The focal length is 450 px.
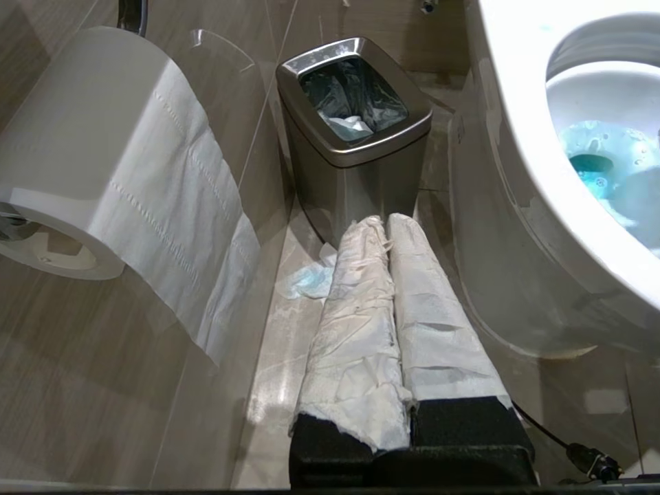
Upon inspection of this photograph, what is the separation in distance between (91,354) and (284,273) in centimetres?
52.7

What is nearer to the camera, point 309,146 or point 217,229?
point 217,229

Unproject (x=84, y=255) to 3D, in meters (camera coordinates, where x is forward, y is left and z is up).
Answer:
(0.207, 0.113, -0.004)

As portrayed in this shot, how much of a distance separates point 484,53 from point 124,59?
17.64 inches

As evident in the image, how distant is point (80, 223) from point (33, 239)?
37 millimetres

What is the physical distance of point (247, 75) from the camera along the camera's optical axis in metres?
0.596

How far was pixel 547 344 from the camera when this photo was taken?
0.707 m

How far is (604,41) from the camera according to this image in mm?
554

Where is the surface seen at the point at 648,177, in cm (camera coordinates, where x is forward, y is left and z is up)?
(60.5, -44.7, 9.8)

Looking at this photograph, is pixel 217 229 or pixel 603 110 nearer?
pixel 217 229

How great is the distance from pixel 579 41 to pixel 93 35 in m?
0.556

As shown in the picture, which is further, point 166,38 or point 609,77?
point 609,77

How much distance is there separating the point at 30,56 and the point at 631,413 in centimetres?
87.6

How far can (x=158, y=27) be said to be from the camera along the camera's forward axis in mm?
386

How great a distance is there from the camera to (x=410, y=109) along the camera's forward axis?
2.121ft

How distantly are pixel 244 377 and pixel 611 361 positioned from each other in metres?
0.617

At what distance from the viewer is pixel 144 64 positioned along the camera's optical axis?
0.701 feet

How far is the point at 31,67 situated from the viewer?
10.01 inches

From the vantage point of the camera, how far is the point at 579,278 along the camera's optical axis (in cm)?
39.4

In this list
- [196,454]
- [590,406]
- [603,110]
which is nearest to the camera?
[196,454]

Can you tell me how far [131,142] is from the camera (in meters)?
0.202

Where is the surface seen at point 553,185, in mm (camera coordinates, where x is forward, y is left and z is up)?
(407, -208, 58)

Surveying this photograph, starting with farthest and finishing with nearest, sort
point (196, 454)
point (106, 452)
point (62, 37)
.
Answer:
point (196, 454)
point (106, 452)
point (62, 37)
